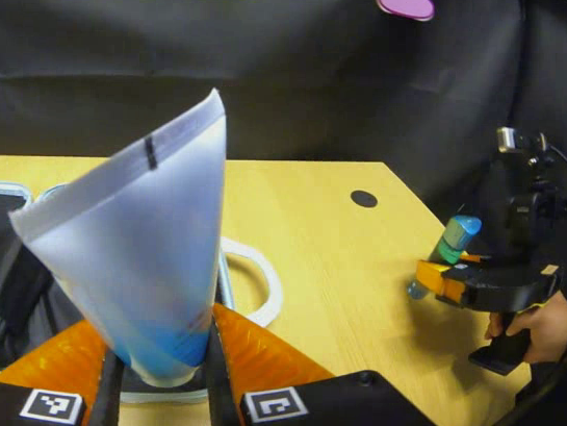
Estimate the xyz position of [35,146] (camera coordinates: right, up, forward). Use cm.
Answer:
(-43.5, 12.8, 46.1)

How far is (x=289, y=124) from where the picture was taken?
590 millimetres

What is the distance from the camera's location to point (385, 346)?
351 millimetres

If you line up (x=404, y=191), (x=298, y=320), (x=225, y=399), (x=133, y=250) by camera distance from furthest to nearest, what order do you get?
(x=404, y=191)
(x=298, y=320)
(x=225, y=399)
(x=133, y=250)

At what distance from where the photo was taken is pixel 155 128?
0.515 metres

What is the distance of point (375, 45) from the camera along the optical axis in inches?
20.79

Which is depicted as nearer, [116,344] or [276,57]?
[116,344]

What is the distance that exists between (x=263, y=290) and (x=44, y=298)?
0.244 metres

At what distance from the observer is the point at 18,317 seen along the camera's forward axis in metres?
0.222

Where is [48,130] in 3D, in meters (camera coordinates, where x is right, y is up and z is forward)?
(-0.398, 0.156, 0.450)

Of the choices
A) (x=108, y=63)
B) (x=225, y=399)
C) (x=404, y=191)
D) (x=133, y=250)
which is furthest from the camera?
(x=404, y=191)

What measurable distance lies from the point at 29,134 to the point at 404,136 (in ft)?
2.484

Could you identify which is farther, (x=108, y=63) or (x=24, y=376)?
(x=108, y=63)

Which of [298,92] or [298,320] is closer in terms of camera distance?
[298,320]

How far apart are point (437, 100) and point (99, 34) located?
0.690 meters

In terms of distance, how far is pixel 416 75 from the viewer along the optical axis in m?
0.599

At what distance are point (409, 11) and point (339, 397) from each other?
26.38 inches

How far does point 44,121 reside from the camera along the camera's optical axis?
0.436 m

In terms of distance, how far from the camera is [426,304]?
412 millimetres

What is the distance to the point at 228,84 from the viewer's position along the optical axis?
49.9 centimetres

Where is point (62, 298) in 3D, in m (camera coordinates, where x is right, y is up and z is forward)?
(-0.214, -0.110, 0.277)

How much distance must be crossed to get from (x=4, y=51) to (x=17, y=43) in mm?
29

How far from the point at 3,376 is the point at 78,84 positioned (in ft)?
1.696
